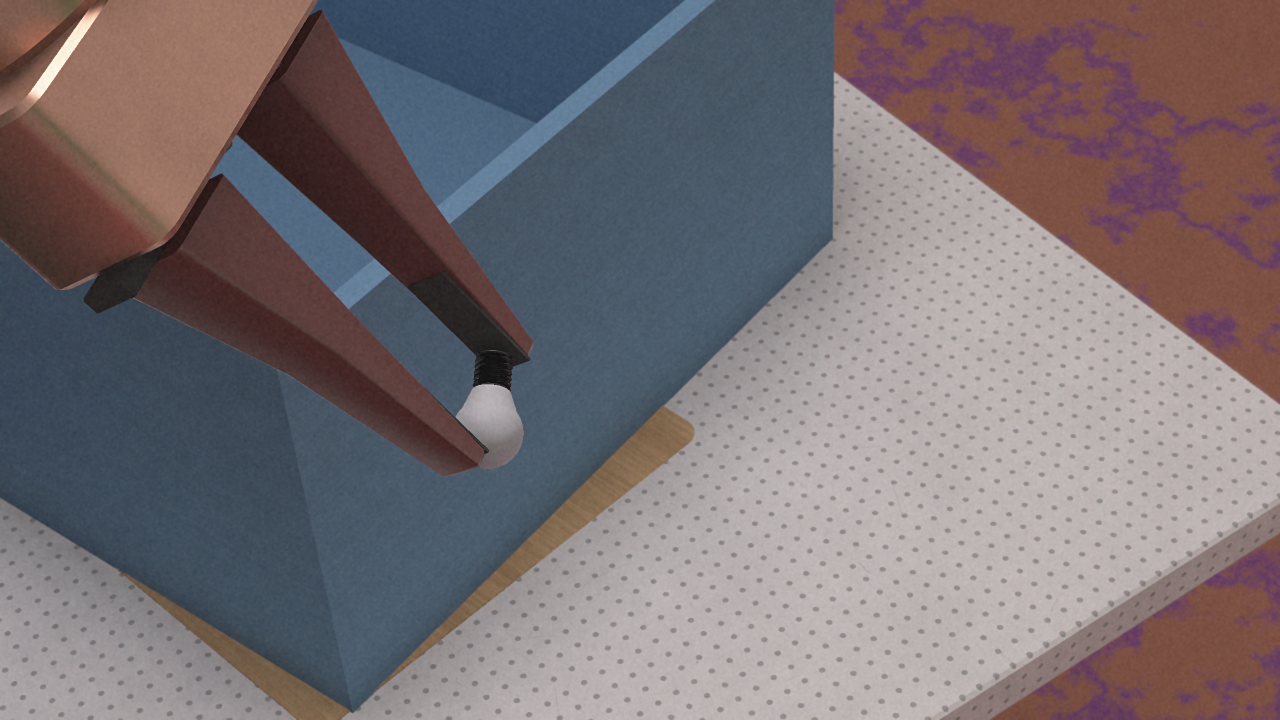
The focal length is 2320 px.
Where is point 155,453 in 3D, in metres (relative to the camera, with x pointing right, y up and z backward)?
(-0.215, -0.042, -1.031)

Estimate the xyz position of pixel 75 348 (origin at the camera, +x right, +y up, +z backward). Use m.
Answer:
(-0.248, 0.005, -1.018)

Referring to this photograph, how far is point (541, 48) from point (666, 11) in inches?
4.35

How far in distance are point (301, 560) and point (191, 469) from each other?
6.5 centimetres

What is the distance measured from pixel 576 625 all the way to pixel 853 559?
0.14m

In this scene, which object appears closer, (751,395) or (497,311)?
(497,311)

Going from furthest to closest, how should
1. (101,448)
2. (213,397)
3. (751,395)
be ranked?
(751,395)
(101,448)
(213,397)

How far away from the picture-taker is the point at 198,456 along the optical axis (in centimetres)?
100.6

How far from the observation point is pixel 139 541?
1.10 meters

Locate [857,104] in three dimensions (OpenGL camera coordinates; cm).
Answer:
(12.9, 15.2, -137.6)

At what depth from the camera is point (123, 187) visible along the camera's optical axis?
1.933 feet

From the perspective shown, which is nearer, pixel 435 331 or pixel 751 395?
pixel 435 331

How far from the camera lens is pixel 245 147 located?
4.500 ft

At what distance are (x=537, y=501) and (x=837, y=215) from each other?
28.0 centimetres

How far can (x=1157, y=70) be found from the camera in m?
2.79

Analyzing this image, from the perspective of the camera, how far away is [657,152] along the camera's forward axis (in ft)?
3.58

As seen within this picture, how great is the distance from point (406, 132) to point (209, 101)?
761mm

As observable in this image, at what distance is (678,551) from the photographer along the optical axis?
1.13 meters

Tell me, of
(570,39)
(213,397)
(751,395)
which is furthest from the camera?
(570,39)

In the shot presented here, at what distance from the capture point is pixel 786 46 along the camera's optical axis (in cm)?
115.6

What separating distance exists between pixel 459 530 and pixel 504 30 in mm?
375

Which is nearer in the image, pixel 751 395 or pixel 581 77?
pixel 751 395

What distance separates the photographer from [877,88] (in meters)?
2.79
